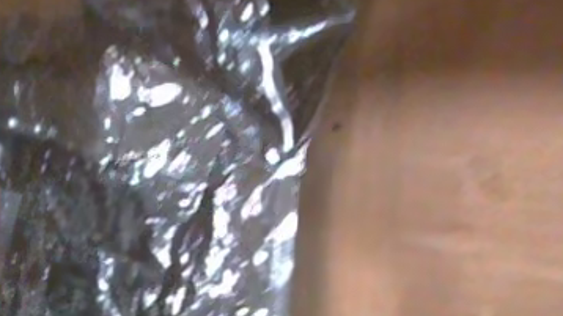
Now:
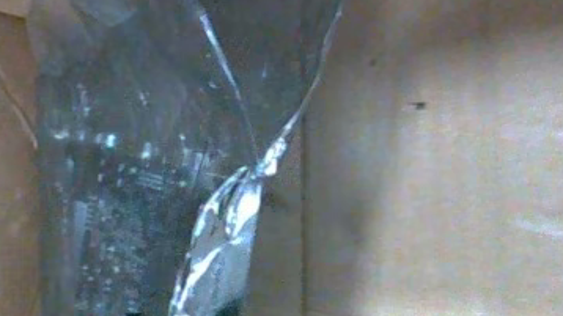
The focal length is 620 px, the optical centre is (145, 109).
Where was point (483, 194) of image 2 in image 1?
[381, 208]
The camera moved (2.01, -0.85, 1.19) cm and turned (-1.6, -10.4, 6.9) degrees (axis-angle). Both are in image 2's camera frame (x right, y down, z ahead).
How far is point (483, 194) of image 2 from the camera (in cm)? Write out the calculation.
In image 1: (381, 208)
Lens distortion: small
Corrected for the turn = (381, 208) rotated by (1.6, 10.4, -6.9) degrees = (530, 160)
Shift in x = 530 - 483 = 47 px
Pixels from centre = 530 - 145 = 385 px
Depth = (focal length * move right - pixels from centre * move ahead) / shift = (620 * 2.01 - 385 * 1.19) / 47 = (1246.2 - 458.15) / 47 = 788.05 / 47 = 16.8 cm
